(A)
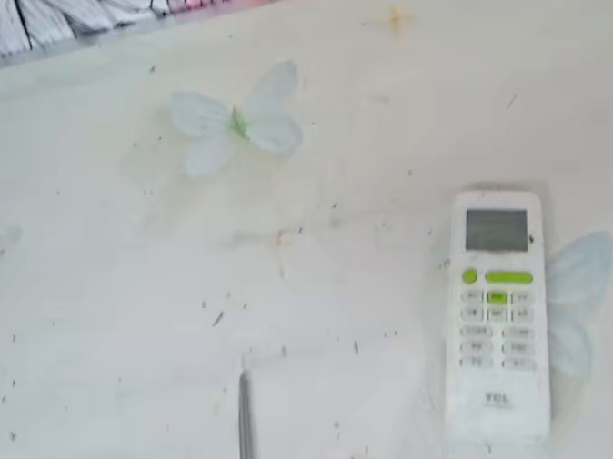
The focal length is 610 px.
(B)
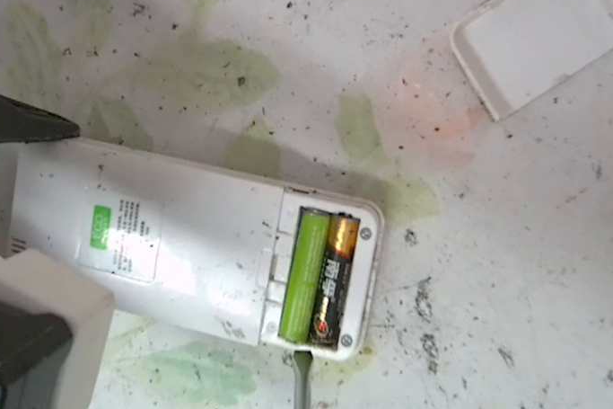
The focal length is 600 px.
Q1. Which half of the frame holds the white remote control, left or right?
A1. Left.

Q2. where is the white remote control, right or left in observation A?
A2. Right.

